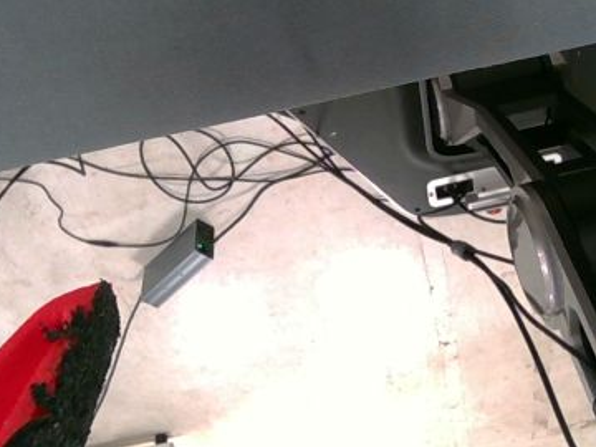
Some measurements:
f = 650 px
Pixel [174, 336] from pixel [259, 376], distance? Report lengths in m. 0.305 m
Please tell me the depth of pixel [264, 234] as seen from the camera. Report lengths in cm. 151.6 cm
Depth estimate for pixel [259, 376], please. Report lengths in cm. 191.9 cm
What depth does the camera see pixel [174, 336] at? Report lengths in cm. 175.6 cm
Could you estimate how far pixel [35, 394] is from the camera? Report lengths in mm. 75 mm
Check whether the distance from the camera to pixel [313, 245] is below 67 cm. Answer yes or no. No
